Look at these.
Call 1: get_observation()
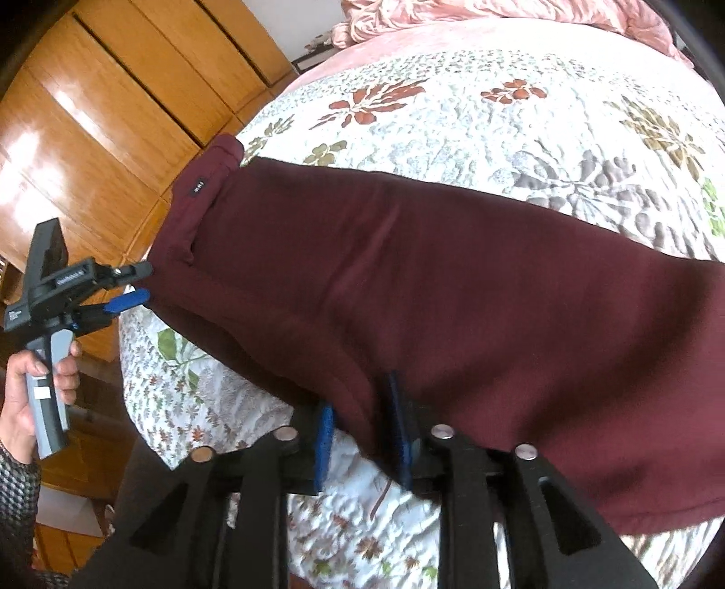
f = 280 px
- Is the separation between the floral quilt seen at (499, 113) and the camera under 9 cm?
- nope
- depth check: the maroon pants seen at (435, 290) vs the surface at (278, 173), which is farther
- the surface at (278, 173)
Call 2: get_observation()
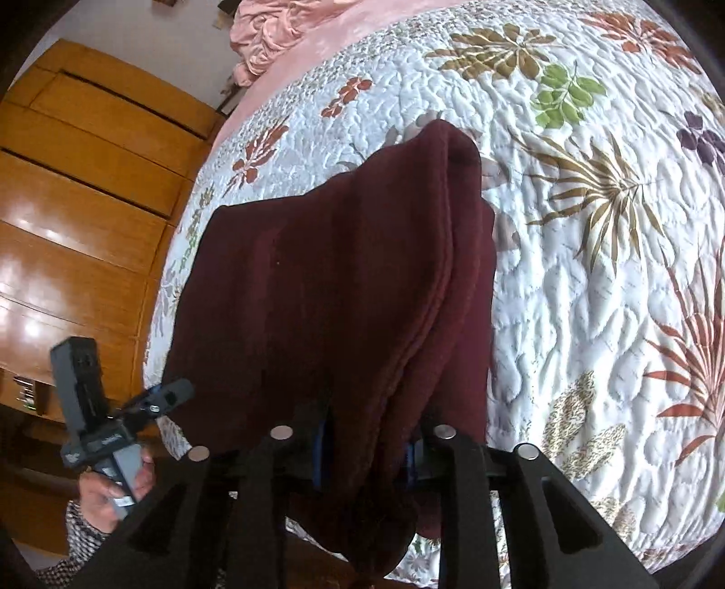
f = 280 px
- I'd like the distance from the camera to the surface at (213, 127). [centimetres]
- 164.9 cm
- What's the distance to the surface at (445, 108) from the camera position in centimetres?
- 17.5 cm
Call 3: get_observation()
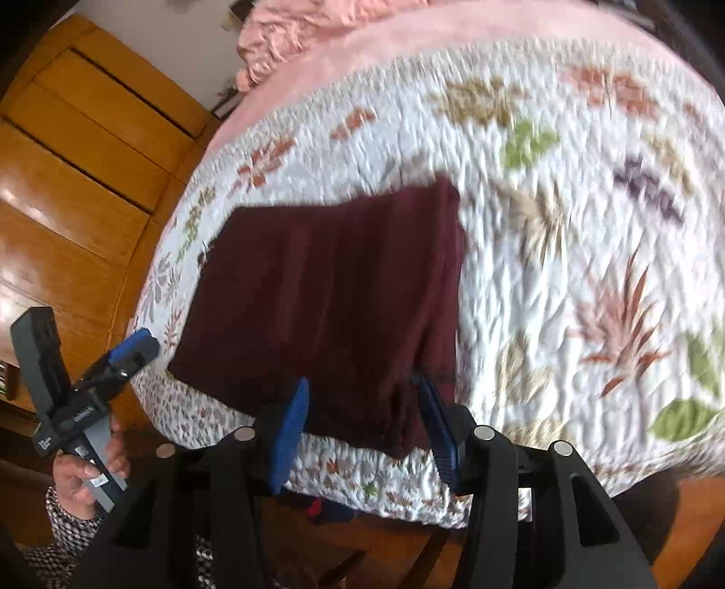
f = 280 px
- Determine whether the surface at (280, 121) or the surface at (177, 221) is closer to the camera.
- the surface at (280, 121)
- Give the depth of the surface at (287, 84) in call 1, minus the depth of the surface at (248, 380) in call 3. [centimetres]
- 136.9 cm
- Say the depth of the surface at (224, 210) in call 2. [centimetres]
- 23.8 cm
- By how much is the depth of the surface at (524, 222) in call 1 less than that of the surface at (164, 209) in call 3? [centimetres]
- 131.9 cm
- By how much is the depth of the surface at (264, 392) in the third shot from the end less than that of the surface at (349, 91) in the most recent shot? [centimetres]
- 23.5 cm
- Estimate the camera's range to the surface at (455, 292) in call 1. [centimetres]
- 13.0 cm
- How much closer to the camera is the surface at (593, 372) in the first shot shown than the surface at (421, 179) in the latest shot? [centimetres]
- 16.5 cm
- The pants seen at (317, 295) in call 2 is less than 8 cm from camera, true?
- nope
